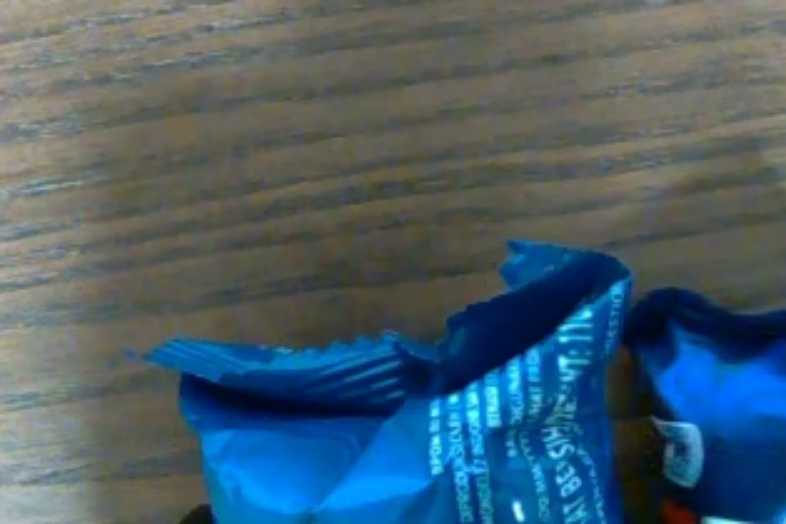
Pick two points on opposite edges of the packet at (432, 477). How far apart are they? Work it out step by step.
Actual span ~ 4.0 cm
Edge pixels: (205, 477), (612, 477)
Span in the image = 612 - 205 = 407 px
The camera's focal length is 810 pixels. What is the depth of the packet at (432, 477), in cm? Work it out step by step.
Depth = focal length * actual span / span in the image = 810 * 4.0 / 407 = 8.0 cm
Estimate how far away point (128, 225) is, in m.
0.110
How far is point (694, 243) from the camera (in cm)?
11.2
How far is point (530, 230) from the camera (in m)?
0.111
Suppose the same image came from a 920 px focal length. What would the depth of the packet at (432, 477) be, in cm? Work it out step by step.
Depth = focal length * actual span / span in the image = 920 * 4.0 / 407 = 9.0 cm
